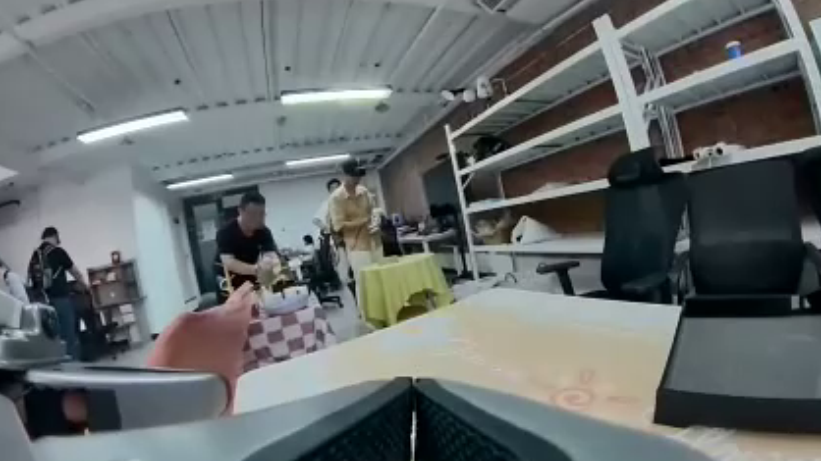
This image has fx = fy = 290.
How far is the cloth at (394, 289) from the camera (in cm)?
214.8
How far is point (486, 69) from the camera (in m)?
3.199
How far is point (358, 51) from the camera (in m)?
2.841
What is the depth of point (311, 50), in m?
2.608
